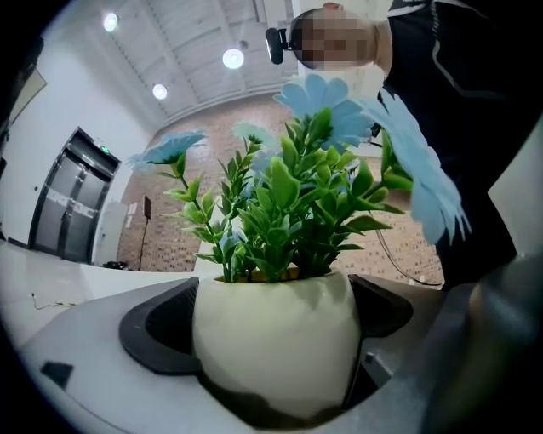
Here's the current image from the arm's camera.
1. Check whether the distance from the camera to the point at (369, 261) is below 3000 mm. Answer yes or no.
yes
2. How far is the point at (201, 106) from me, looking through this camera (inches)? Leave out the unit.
135.8
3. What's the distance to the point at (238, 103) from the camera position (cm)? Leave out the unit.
311.7
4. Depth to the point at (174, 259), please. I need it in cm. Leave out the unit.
176.4
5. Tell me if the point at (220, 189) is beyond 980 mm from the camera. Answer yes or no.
yes
